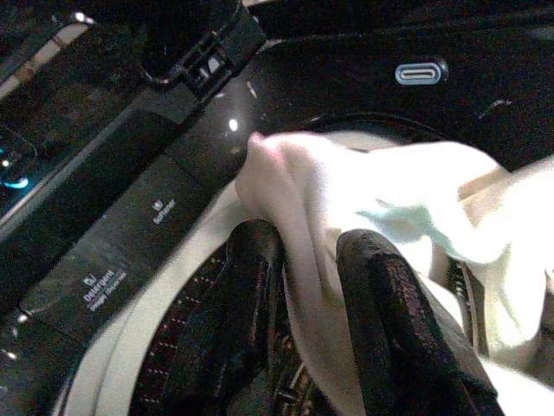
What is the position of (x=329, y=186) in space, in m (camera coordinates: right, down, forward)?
(0.014, -0.006, 0.103)

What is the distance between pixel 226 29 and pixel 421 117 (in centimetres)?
16.9

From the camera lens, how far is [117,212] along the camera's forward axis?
0.335 metres

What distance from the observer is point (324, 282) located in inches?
3.69

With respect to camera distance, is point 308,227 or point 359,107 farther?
point 359,107

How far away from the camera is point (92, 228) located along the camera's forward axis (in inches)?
12.78

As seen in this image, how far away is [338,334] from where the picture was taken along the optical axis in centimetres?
9.3

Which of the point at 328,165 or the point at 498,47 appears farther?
the point at 498,47

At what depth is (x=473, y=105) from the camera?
247 millimetres

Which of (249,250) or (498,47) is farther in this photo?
(498,47)

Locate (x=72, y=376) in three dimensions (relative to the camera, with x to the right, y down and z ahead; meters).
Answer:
(-0.194, 0.158, 0.327)

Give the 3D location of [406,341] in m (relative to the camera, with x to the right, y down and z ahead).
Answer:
(0.022, 0.023, 0.061)

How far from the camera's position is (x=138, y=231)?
0.354m

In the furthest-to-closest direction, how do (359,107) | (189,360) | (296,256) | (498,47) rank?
1. (359,107)
2. (498,47)
3. (296,256)
4. (189,360)

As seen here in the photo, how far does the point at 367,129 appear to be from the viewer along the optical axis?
0.312m

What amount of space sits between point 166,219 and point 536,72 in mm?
328

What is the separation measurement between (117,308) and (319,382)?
0.319 m

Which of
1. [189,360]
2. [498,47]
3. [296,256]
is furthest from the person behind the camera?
[498,47]

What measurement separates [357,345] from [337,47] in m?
0.280

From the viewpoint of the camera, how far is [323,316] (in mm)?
97

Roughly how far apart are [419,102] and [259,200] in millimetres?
220

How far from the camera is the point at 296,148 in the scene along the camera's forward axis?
0.109 metres

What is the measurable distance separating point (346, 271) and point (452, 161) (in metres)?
0.082
